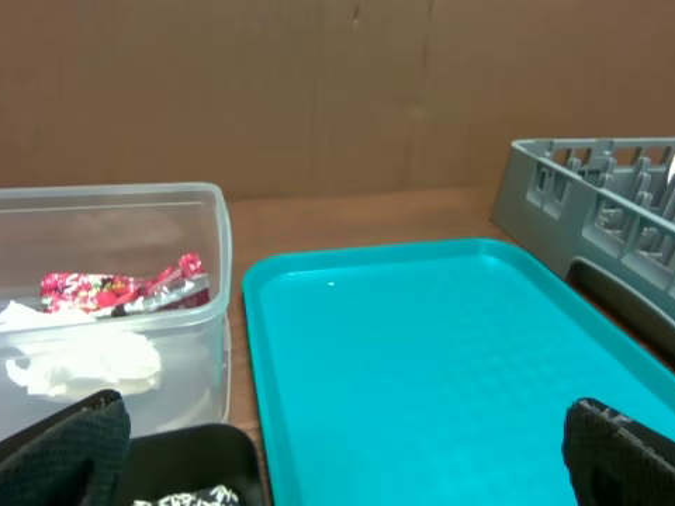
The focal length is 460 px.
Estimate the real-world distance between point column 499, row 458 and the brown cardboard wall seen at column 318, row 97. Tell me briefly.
Approximately 45.2 cm.
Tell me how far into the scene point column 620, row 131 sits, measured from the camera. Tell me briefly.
Estimated at 73.2 cm.
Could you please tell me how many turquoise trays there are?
Just one
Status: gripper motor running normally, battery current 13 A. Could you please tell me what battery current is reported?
The reported battery current is 13 A.
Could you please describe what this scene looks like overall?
Several containers sit on a brown wooden-looking surface in front of a plain brown backdrop. A clear plastic container on the left holds crumpled wrappers and something white, a turquoise tray lies in the middle, and a grey slotted rack stands on the right. Dark gripper fingers show at the bottom corners, with part of a black container near the left one.
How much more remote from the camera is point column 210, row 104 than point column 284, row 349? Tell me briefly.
Looks like 18.4 cm.
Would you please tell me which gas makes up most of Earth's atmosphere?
Nitrogen
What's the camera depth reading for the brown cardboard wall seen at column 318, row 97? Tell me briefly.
I'd say 57.1 cm.
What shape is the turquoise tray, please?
Rectangular with rounded corners
